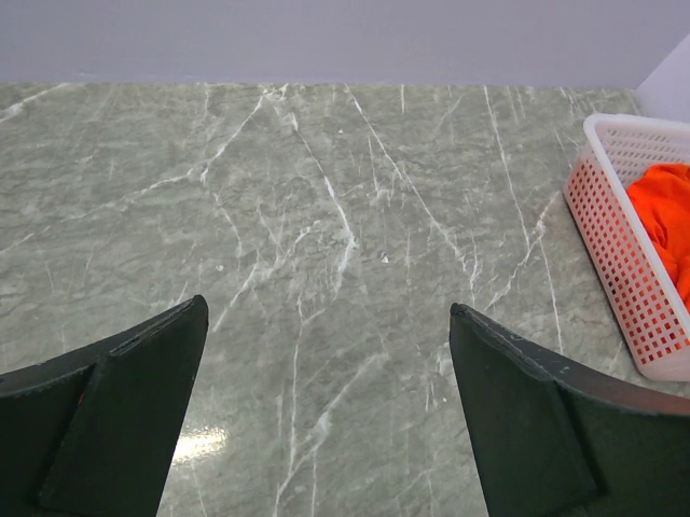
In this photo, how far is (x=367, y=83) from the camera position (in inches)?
24.25

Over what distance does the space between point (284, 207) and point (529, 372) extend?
413 mm

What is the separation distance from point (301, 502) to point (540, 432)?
0.314m

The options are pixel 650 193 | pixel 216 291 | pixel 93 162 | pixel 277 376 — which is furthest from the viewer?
pixel 650 193

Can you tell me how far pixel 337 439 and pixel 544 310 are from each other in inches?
11.22

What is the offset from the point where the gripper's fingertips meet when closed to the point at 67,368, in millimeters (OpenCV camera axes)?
(-50, 4, -65)

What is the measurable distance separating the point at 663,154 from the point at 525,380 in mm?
660

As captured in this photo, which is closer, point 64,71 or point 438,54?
point 64,71

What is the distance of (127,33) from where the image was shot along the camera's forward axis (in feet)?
1.551

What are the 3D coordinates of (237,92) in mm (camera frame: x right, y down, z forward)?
(-138, -221, 547)

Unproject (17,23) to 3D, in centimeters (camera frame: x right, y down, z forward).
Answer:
(-34.0, -24.9, 43.7)

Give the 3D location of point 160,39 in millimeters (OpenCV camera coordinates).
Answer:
(-214, -259, 487)

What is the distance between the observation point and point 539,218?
1.840 feet

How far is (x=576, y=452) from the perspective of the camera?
0.223 feet

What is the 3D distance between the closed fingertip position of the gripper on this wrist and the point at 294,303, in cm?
27.8

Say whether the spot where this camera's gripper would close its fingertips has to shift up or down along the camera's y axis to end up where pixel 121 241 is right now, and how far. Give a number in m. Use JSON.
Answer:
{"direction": "up", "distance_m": 0.037}

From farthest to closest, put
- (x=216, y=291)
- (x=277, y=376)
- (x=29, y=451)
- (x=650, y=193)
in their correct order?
(x=650, y=193) → (x=216, y=291) → (x=277, y=376) → (x=29, y=451)

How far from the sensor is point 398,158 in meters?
0.554

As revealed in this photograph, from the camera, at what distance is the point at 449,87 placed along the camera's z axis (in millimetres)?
657

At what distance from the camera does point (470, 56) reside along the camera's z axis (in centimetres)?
62.9

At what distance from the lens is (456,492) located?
36.9 centimetres

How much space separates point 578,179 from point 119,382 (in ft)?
1.937

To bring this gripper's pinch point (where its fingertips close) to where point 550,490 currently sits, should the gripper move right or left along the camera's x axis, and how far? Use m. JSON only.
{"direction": "right", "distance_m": 0.044}

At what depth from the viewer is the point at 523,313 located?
1.571 ft

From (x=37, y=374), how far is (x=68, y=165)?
443 millimetres

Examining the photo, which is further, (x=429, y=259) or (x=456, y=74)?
(x=456, y=74)

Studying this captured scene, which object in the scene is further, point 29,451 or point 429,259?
point 429,259
